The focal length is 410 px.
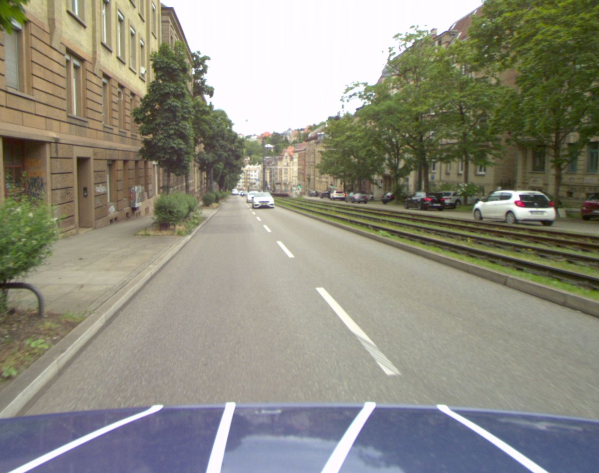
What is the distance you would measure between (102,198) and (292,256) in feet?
30.0

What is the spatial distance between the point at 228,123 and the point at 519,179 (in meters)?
27.2

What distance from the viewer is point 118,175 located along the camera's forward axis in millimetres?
16705

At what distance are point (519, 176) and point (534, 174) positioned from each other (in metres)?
1.52

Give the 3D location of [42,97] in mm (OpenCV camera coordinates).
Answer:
(-7020, -3763, 9973)

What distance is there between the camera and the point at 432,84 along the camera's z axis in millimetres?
32398

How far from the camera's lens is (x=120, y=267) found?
7.91 m

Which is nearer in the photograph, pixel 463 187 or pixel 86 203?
pixel 86 203

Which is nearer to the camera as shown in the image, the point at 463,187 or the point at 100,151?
the point at 100,151

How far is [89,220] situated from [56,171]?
10.8ft

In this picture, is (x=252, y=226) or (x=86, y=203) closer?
(x=86, y=203)

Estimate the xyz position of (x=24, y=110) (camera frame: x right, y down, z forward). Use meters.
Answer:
(-6.82, -3.07, 8.98)

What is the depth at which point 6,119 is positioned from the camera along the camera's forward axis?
820cm

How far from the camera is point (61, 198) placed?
36.2ft

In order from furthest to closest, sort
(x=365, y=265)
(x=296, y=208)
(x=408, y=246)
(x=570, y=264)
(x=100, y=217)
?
1. (x=296, y=208)
2. (x=100, y=217)
3. (x=408, y=246)
4. (x=570, y=264)
5. (x=365, y=265)

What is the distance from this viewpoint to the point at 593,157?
100 feet

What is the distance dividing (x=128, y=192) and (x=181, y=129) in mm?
7517

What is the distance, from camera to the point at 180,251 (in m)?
10.7

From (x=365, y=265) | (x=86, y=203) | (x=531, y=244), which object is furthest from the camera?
(x=86, y=203)

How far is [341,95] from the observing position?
3888cm

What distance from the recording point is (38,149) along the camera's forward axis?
9.95 metres

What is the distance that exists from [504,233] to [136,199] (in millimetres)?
15021

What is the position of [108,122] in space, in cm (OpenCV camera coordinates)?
(-817, -479, 1604)
